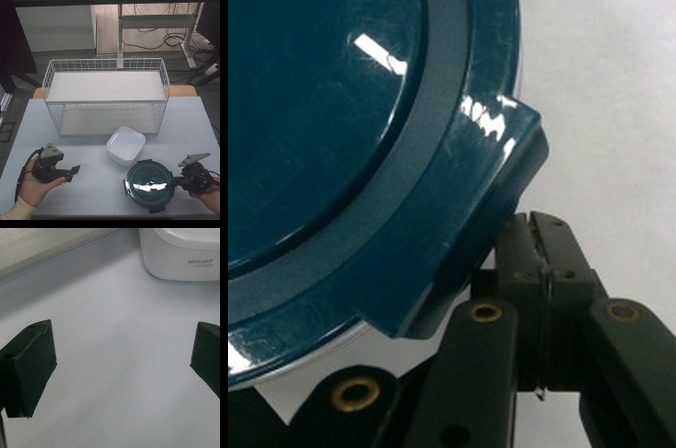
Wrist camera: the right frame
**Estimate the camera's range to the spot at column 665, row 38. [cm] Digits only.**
14.7

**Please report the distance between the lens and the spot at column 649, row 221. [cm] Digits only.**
13.5

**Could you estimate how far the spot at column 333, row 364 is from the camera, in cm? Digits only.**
13.4

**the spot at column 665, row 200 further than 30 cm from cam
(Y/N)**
N

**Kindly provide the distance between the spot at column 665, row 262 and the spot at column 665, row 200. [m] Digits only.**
0.022

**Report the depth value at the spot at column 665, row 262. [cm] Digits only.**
13.2

